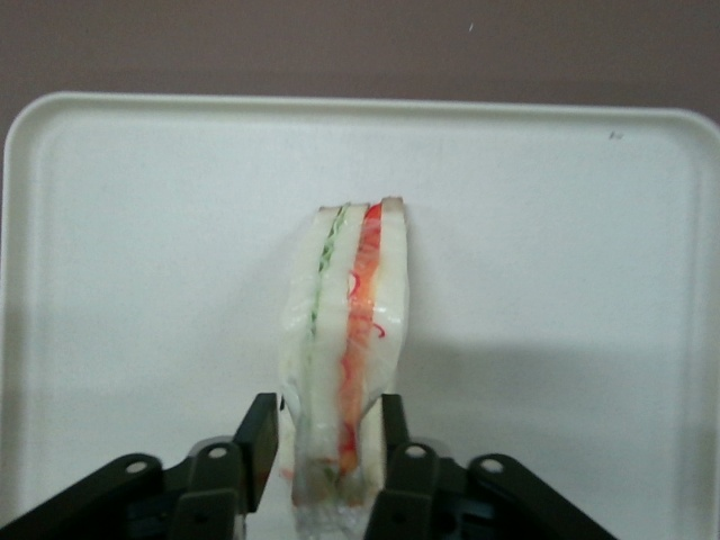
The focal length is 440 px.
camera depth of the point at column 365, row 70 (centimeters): 23.5
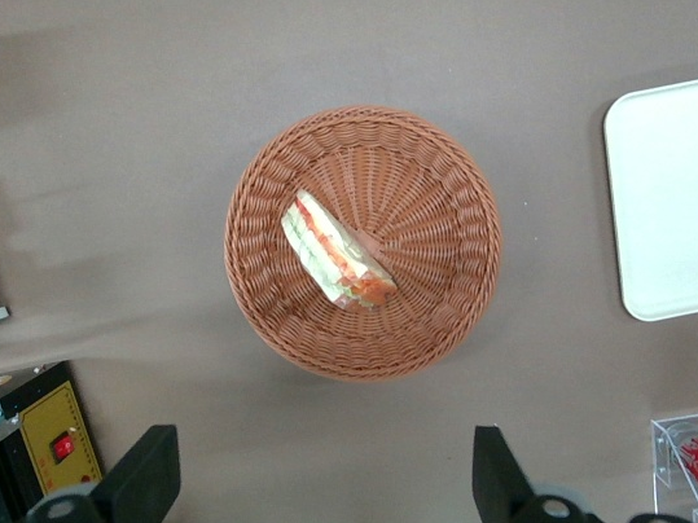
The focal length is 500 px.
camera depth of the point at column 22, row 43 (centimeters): 56.6
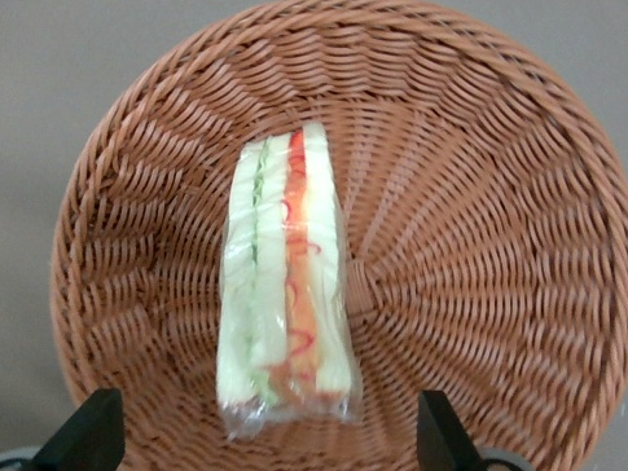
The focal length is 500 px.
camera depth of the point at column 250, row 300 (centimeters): 19.1
